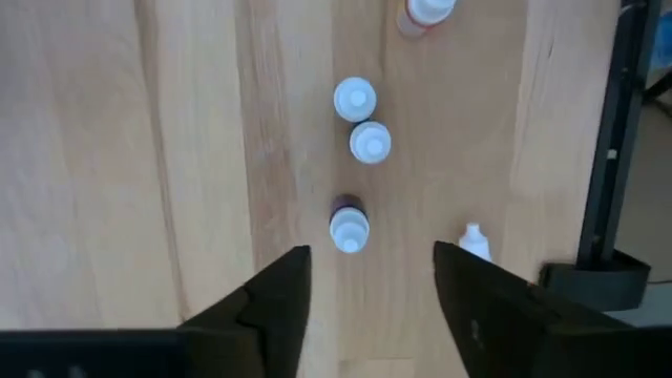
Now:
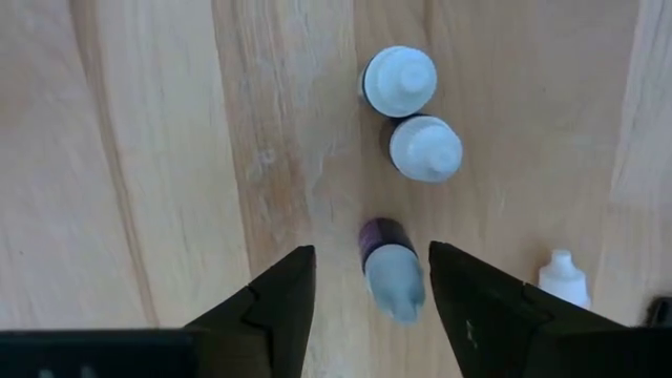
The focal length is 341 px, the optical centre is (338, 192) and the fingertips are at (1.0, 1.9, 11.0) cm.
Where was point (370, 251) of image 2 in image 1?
[335, 212]
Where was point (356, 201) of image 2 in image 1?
[329, 180]
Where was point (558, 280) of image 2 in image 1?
[468, 243]
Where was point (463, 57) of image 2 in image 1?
[406, 84]
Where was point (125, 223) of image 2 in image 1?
[162, 191]
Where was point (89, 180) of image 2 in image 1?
[140, 159]
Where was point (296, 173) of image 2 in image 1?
[288, 159]
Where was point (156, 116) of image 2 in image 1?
[192, 115]
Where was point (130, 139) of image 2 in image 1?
[172, 130]
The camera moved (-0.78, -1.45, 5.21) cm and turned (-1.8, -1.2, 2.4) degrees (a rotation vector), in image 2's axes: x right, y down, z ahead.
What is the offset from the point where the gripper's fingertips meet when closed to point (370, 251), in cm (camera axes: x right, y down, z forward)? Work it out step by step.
Match in image 1: (335, 212)
Lens distortion: small
Without the rotation = (335, 212) rotated by (1.8, 1.2, -2.4) degrees = (343, 201)
Disparity in y = 201 − 251 = -50 px
Pixels from centre = 201 − 192 = 9 px
Depth = (focal length × move down − pixels from centre × move ahead) / disparity = (341 × (-1.45) − 9 × 5.21) / (-50) = (-494.45 − 46.89) / (-50) = -541.34 / (-50) = 10.8 cm
Right of the camera = (x − centre x) × depth / focal length = (370 − 338) × 10.8 / 341 = 1.0 cm
Down from the camera = (y − centre y) × depth / focal length = (251 − 192) × 10.8 / 341 = 1.9 cm
From the fingertips = (right, down, depth) − fingertips = (1.0, 1.9, 10.8) − (1.0, 1.9, 11.0) = (0.0, 0.0, -0.2) cm
Between the fingers? yes
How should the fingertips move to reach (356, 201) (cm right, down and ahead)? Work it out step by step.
Match in image 1: (329, 180)
Lens distortion: small
Without the rotation = (329, 180) rotated by (1.8, 1.2, -2.4) degrees = (335, 170)
Disparity in y = 170 − 201 = -31 px
Pixels from centre = 170 − 192 = -22 px
Depth = (focal length × move down − pixels from centre × move ahead) / disparity = (341 × (-1.45) − (-22) × 5.21) / (-31) = (-494.45 − (-114.62)) / (-31) = -379.83 / (-31) = 12.3 cm
Right of the camera = (x − centre x) × depth / focal length = (356 − 338) × 12.3 / 341 = 0.6 cm
Down from the camera = (y − centre y) × depth / focal length = (201 − 192) × 12.3 / 341 = 0.3 cm
From the fingertips = (right, down, depth) − fingertips = (0.6, 0.3, 12.3) − (1.0, 1.9, 11.0) = (-0.4, -1.6, 1.3) cm
Between the fingers? no
